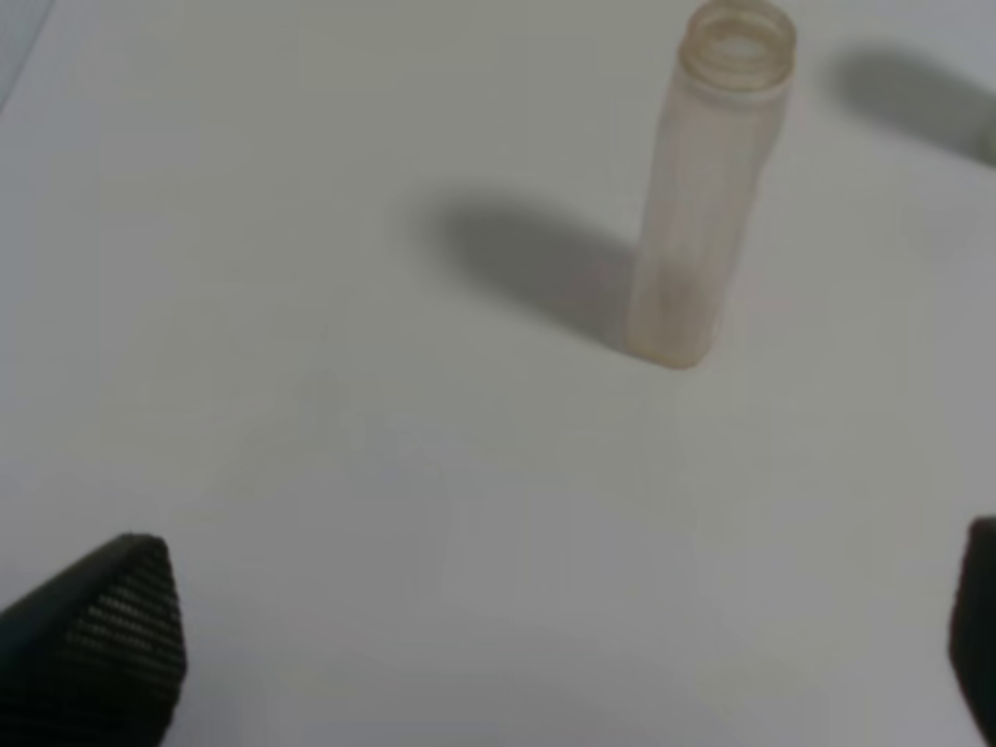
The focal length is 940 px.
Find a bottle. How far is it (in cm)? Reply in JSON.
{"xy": [724, 108], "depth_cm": 32.6}
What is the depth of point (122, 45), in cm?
57.8
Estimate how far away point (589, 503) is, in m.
0.386
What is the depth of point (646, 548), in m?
0.373
